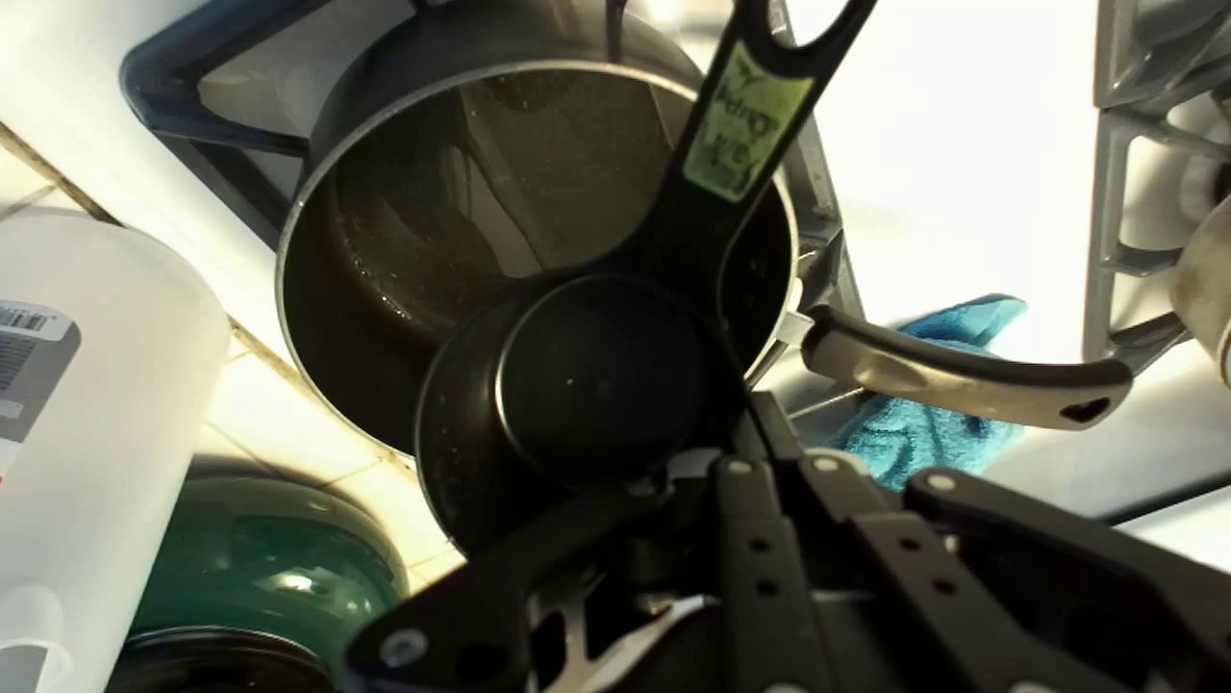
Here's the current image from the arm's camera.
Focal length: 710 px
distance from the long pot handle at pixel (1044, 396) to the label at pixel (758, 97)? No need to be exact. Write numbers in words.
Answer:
Twenty-four centimetres.
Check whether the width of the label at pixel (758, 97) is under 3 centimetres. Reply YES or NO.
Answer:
YES.
